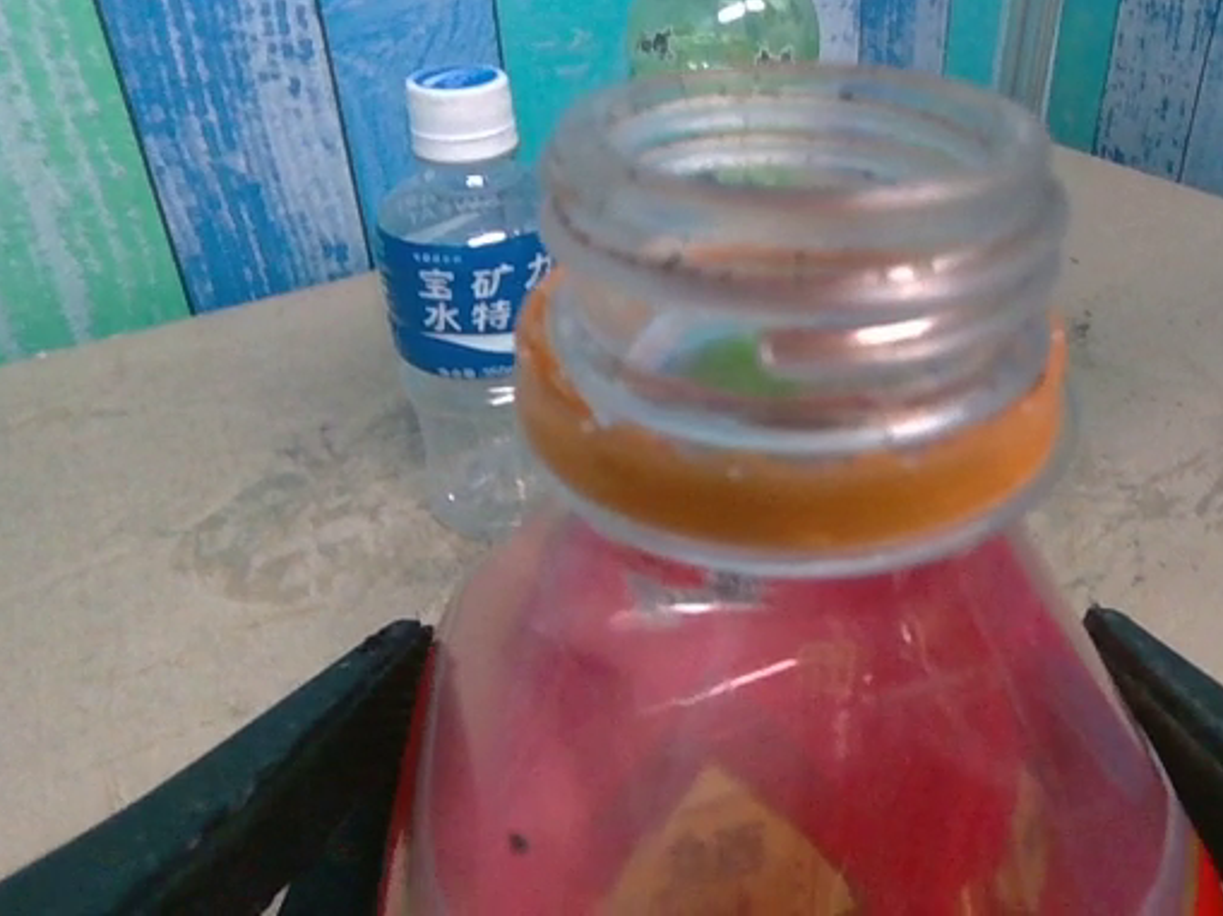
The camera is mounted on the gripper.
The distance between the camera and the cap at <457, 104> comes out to twenty-seven centimetres.
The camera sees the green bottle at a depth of thirty centimetres.
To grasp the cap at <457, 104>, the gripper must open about three centimetres.
